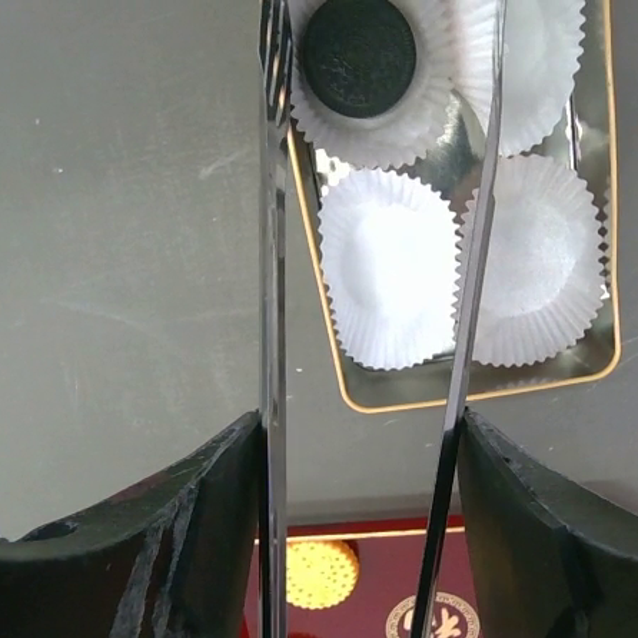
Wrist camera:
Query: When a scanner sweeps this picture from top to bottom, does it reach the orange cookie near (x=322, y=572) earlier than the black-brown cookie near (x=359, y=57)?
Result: no
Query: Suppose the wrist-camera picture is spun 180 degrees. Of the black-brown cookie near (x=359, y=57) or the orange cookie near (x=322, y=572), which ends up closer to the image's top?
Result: the orange cookie
